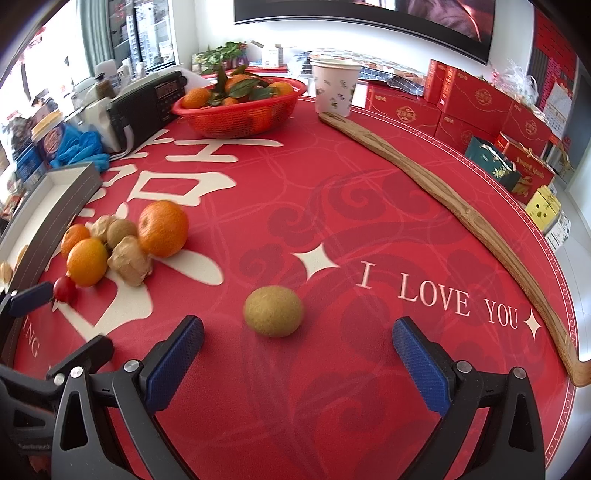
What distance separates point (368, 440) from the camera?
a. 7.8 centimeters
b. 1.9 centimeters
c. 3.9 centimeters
a.

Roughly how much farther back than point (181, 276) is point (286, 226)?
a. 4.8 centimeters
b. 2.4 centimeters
b.

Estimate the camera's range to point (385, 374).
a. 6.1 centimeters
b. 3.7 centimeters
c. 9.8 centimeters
c.

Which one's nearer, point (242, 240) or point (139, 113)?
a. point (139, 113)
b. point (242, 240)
b.

